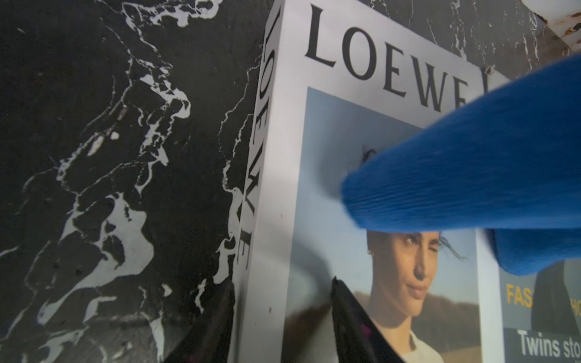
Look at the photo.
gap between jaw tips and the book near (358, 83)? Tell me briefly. 4.2 inches in a straight line.
